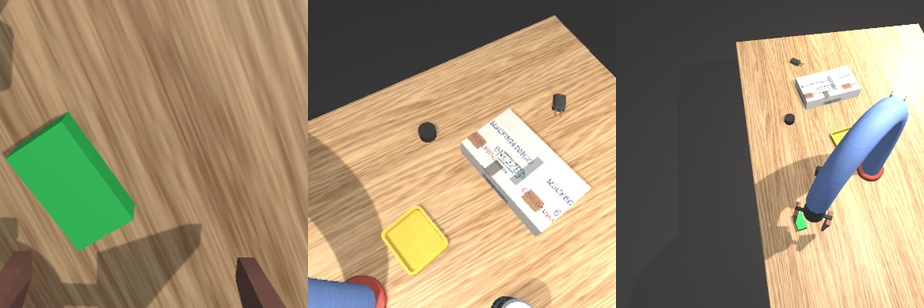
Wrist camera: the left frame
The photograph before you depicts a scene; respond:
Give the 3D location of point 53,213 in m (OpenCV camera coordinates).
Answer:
(-0.044, 0.026, 0.198)

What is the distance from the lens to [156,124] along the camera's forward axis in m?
0.203

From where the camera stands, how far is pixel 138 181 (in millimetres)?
211

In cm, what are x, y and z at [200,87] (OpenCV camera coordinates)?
(2.0, -2.9, 19.7)

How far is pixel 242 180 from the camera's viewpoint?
21.2cm

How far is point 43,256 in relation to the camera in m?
0.225

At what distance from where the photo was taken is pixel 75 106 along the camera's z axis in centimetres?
20.0

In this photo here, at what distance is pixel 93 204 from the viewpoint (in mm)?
196

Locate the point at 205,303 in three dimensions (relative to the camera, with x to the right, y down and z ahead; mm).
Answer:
(26, 77, 234)

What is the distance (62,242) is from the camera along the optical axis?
222 millimetres

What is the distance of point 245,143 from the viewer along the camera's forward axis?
20.6cm

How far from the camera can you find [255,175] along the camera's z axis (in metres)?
0.211
